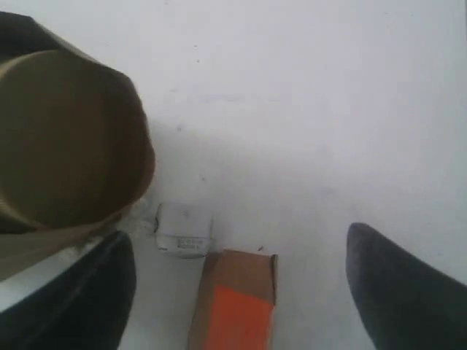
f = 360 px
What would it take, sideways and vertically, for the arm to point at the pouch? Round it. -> right: 0 in, down: 5 in
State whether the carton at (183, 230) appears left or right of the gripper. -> left
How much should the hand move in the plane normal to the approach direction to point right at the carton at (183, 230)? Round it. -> left: 2 in, down: 4 in
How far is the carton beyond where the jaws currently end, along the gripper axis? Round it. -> 7 in
